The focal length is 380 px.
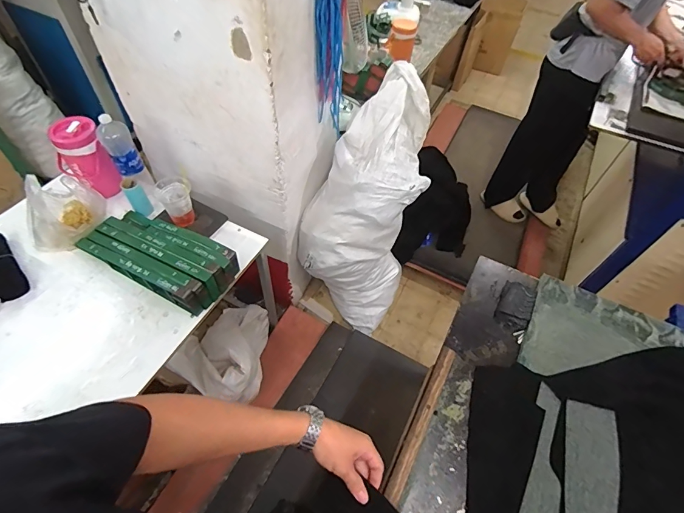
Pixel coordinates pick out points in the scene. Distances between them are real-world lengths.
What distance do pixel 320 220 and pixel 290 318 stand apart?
22.65 inches

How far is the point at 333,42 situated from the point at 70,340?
1.14 meters

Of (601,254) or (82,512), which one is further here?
(601,254)

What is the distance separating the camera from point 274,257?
1.59 metres

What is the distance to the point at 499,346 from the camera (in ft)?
2.53

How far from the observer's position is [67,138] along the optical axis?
1.18 metres

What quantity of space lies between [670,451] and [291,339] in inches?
52.78

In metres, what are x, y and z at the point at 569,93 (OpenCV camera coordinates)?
(0.954, -0.682, 1.583)

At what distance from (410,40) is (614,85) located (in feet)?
2.98

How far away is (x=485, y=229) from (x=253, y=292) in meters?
1.28

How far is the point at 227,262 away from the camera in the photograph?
1.08 meters

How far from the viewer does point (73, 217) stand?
123.2 centimetres

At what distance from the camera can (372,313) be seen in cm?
184.0

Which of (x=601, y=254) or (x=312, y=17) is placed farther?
(x=601, y=254)

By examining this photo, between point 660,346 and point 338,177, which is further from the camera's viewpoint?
point 338,177

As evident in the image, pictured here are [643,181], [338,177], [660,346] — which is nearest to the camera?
[660,346]

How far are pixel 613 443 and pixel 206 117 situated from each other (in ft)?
4.28

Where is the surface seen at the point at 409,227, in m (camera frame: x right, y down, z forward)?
(0.333, -0.142, 1.856)

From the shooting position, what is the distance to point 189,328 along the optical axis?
3.524 feet

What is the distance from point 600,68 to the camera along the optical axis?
1410 mm

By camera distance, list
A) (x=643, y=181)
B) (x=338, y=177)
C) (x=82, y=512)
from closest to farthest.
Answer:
(x=82, y=512), (x=338, y=177), (x=643, y=181)

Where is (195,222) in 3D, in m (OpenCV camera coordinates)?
(-0.500, -0.115, 1.292)

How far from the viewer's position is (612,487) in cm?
60.6
